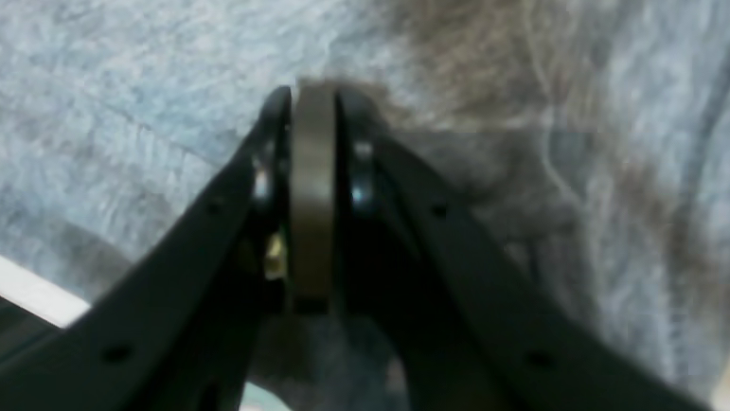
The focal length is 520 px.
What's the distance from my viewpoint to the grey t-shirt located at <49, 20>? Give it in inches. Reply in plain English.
Measured from the camera, the grey t-shirt located at <49, 20> is 4.3 inches away.
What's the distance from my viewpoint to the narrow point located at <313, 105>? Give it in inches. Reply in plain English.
Measured from the camera, the narrow point located at <313, 105> is 3.7 inches away.
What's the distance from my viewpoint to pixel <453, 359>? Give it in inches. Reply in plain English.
Measured from the camera, pixel <453, 359> is 2.7 inches away.
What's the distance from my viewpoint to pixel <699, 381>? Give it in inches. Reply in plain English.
Measured from the camera, pixel <699, 381> is 3.9 inches away.
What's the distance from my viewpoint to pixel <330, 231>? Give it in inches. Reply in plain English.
Measured from the camera, pixel <330, 231> is 3.4 inches away.
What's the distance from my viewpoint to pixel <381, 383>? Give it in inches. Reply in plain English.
Measured from the camera, pixel <381, 383> is 4.6 inches away.
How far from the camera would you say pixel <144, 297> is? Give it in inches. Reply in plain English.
In this image, the depth of pixel <144, 297> is roughly 2.5 inches.
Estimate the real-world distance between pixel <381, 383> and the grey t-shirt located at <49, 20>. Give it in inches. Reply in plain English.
Pixel <381, 383> and the grey t-shirt located at <49, 20> sit about 4.3 inches from each other.
